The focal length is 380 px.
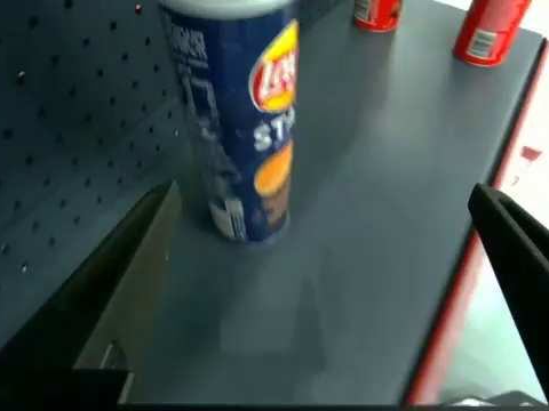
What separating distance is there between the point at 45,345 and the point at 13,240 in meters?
0.263

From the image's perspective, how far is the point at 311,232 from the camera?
327 mm

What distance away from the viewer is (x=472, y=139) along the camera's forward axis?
0.387m

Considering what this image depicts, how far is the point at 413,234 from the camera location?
320 millimetres

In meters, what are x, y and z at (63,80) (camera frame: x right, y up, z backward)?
(-0.144, 0.086, -0.267)

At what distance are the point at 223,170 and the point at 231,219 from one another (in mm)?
56

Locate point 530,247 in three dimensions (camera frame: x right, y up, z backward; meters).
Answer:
(0.066, -0.011, -0.092)

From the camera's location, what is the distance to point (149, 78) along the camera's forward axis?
327mm

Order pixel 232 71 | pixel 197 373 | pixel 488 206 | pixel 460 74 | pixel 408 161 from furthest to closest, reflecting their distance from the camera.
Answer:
pixel 460 74, pixel 408 161, pixel 197 373, pixel 232 71, pixel 488 206

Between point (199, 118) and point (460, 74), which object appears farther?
point (460, 74)

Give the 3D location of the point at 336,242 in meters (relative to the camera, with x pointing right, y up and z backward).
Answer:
(0.054, -0.032, -0.320)

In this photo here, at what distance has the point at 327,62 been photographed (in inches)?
19.07

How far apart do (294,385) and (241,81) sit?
0.651ft

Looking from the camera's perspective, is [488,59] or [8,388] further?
[488,59]

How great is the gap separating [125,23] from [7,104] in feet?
0.324

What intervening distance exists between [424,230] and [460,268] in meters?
0.044

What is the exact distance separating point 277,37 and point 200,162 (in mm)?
108

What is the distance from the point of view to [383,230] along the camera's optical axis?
1.064 feet

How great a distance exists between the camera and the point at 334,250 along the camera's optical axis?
1.032 ft

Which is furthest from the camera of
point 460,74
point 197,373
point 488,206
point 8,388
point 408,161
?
point 460,74

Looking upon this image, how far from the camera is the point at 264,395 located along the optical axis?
25.1 cm

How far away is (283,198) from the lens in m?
0.292

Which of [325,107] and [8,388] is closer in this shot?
[8,388]
